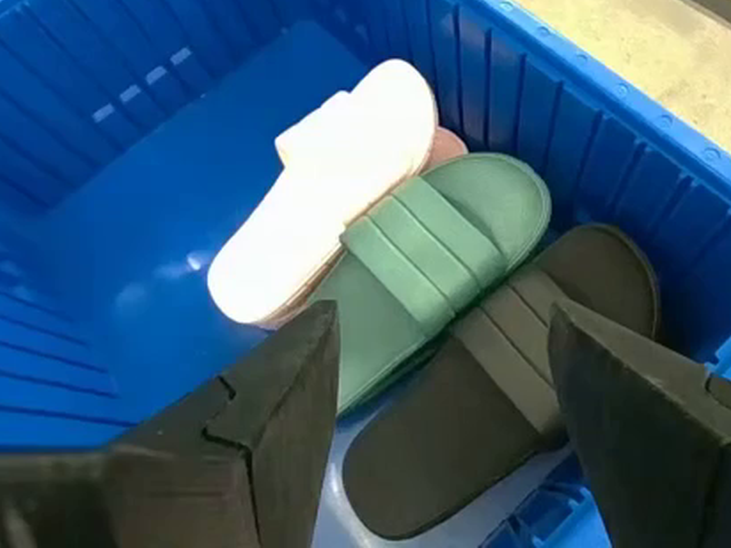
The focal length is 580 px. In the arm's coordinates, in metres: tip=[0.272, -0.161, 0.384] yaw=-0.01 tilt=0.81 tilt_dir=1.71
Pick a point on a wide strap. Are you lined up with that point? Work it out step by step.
Wide strap: at (428, 254)
Spot straight below the gripper: (489, 446)
Offset right in the image ≈ -0.034 m
Offset up in the image ≈ 0.118 m
Image right, in the arm's axes = (cos(yaw), sin(yaw)) = (cos(-0.01), sin(-0.01)) = (1.000, -0.010)
Image up, in the arm's axes = (-sin(yaw), cos(yaw)) = (0.010, 1.000)
Move = offset right × image right + offset up × image up = -0.034 × (1.000, -0.010) + 0.118 × (0.010, 1.000) = (-0.033, 0.118) m
Target = tip + move = (0.272, -0.161) + (-0.033, 0.118) = (0.239, -0.043) m
Distance to move = √((-0.033)² + 0.118²) = 0.123 m
Lined up (within 0.02 m)? 0.123 ≥ 0.02, so no
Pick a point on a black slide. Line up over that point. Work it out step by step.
Black slide: at (471, 421)
Spot straight below the gripper: (489, 446)
Offset right in the image ≈ -0.011 m
Offset up in the image ≈ 0.015 m
Image right, in the arm's axes = (cos(yaw), sin(yaw)) = (cos(-0.01), sin(-0.01)) = (1.000, -0.010)
Image up, in the arm's axes = (-sin(yaw), cos(yaw)) = (0.010, 1.000)
Move = offset right × image right + offset up × image up = -0.011 × (1.000, -0.010) + 0.015 × (0.010, 1.000) = (-0.011, 0.015) m
Target = tip + move = (0.272, -0.161) + (-0.011, 0.015) = (0.261, -0.146) m
Distance to move = √((-0.011)² + 0.015²) = 0.019 m
Lined up already (within 0.02 m)? 0.019 < 0.02, so yes
